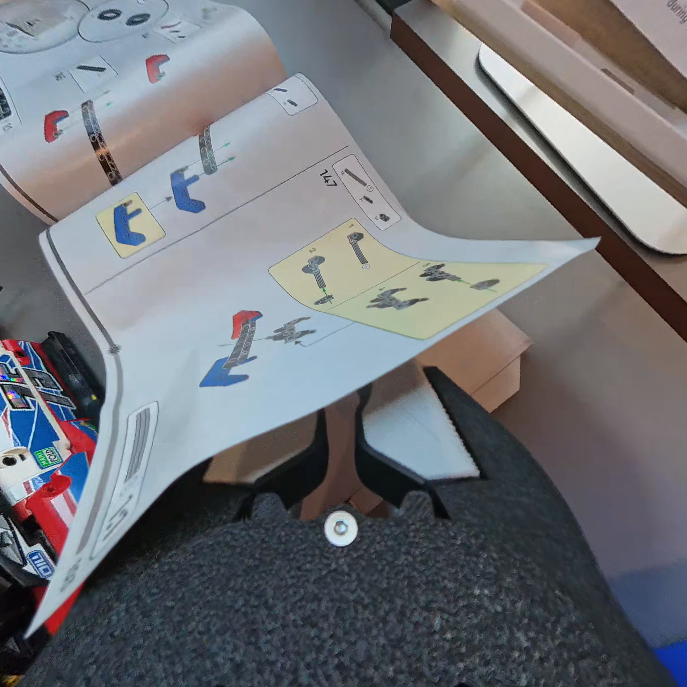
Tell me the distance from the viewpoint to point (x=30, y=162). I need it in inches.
Around 6.9 in.
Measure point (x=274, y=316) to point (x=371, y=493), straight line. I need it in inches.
I get 4.6 in.
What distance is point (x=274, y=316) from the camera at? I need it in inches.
6.6 in from the camera.
